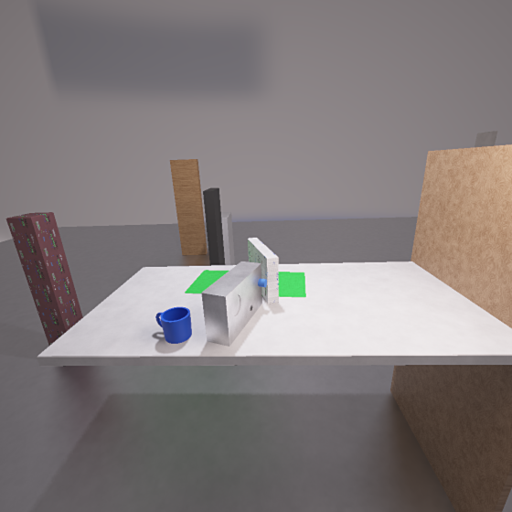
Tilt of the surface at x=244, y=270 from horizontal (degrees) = 1
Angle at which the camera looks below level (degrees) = 19
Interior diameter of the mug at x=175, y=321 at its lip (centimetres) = 6.1
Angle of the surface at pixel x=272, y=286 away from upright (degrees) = 0
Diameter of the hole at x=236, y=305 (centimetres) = 5.2
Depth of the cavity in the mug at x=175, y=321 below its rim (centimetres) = 5.9
